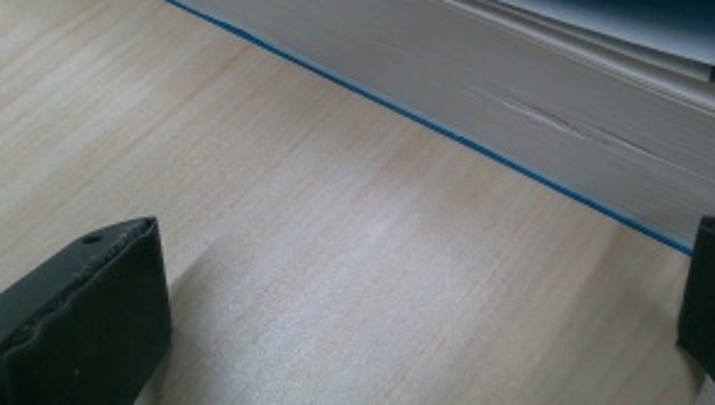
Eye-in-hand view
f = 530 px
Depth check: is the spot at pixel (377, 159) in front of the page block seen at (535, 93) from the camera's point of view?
no
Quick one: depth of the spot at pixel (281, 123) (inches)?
5.1
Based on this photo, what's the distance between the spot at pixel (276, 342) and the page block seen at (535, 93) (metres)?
0.070
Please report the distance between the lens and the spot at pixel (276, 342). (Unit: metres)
0.105
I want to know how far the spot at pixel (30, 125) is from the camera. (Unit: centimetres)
13.2
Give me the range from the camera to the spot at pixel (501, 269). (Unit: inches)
4.3
